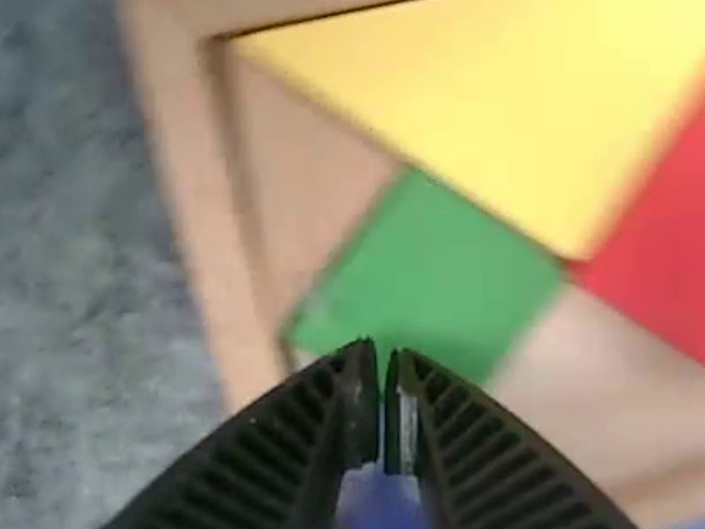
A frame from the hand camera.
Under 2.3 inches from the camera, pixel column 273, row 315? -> nope
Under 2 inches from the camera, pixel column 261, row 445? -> nope
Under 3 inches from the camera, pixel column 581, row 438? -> nope
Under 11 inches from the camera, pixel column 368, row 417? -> yep
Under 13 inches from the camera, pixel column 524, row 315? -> yep
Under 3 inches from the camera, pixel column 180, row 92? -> nope
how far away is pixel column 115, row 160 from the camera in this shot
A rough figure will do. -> 5 inches
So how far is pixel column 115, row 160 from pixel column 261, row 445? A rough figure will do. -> 2 inches
